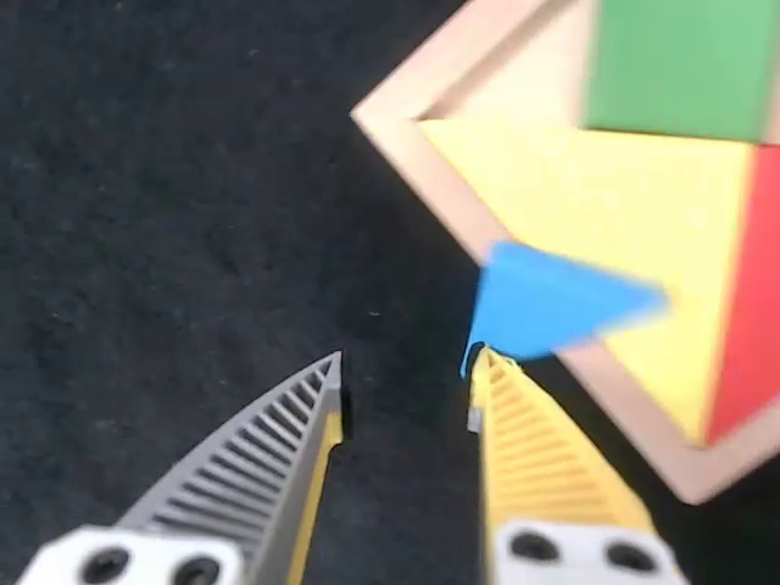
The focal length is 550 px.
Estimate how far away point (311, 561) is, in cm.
14.8
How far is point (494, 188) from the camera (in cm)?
12.5
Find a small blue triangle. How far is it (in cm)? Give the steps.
Position in the image: (556, 305)
Edges: (544, 253), (567, 348)
Size in the image = √((567 − 544)² + (348 − 253)²) = 98 px
Actual size ≈ 2.3 cm
Distance from the camera = focal length × actual size / size in the image = 550 × 2.3 / 98 = 12.9 cm
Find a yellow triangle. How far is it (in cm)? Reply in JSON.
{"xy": [573, 194], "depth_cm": 12.4}
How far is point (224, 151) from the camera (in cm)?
12.9
